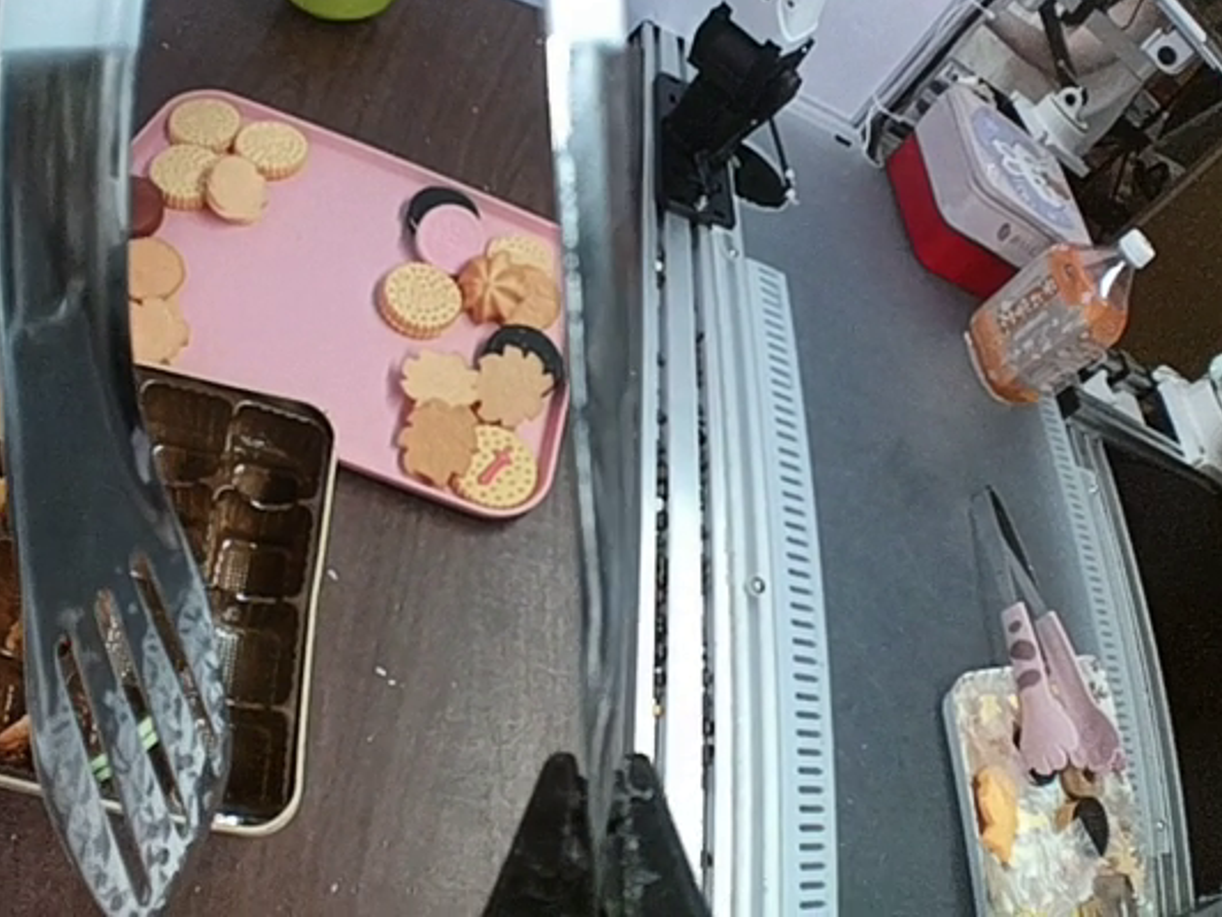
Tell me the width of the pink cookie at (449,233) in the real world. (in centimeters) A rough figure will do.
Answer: About 4 centimetres
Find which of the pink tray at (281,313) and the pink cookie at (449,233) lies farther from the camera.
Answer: The pink cookie
